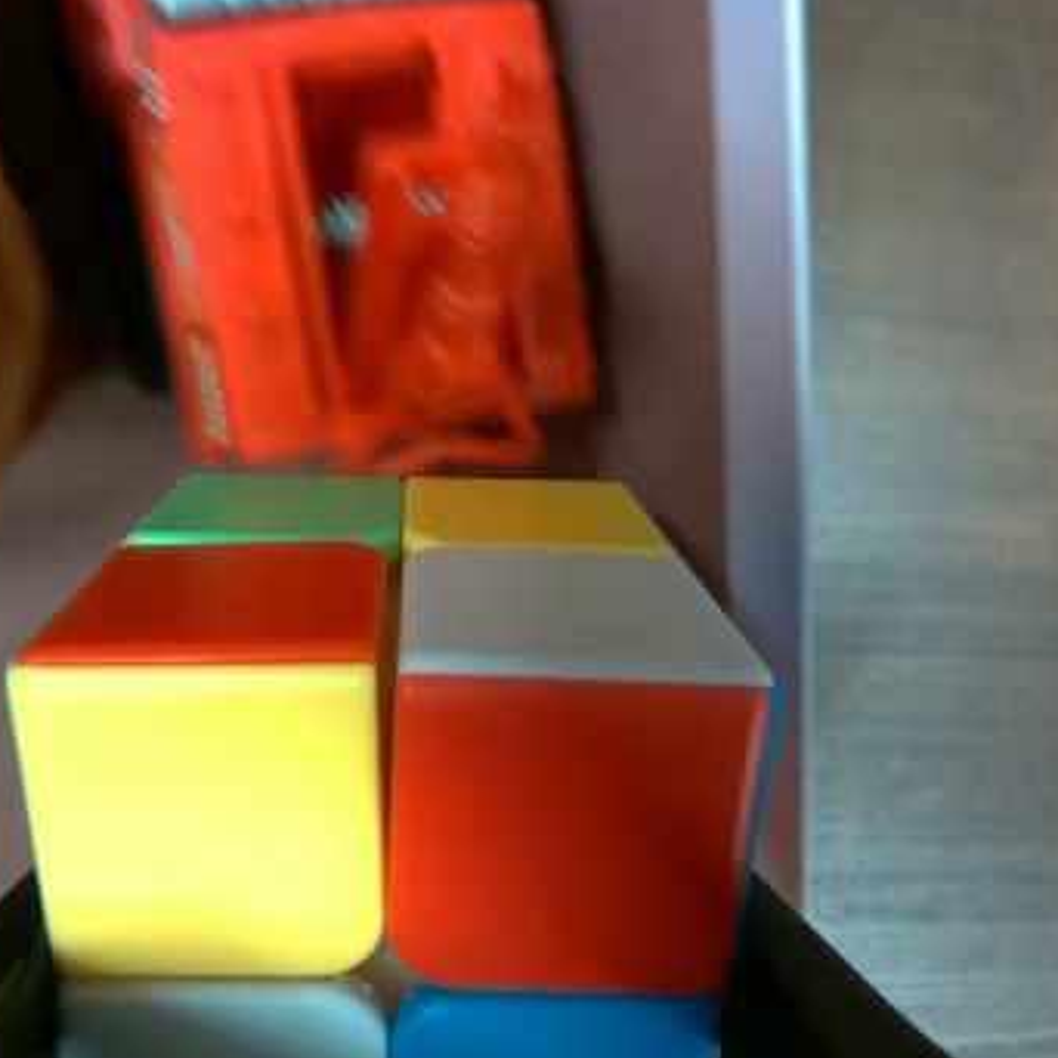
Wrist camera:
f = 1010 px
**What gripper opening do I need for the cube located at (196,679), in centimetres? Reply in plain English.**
The real-world width of the cube located at (196,679) is close to 2.4 centimeters.

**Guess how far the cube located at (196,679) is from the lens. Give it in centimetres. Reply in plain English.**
The camera is separated from the cube located at (196,679) by 6.5 centimeters.

